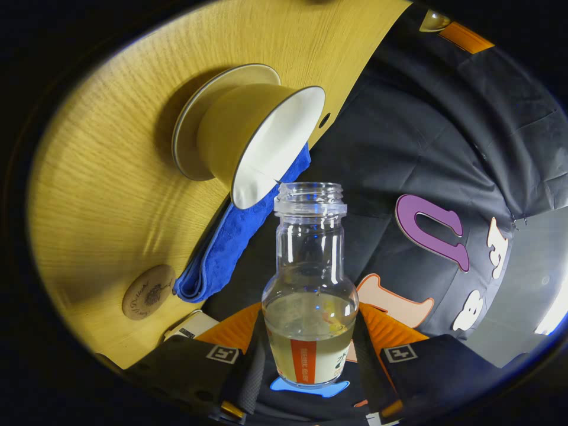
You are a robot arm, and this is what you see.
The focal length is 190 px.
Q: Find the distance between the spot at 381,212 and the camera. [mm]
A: 531 mm.
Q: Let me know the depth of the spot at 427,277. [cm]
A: 45.3 cm.
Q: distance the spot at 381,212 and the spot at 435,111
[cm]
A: 52.8 cm.
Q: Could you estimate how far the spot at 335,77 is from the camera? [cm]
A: 28.7 cm.
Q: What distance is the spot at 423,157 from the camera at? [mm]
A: 564 mm.
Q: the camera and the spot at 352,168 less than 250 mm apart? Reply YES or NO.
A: NO.
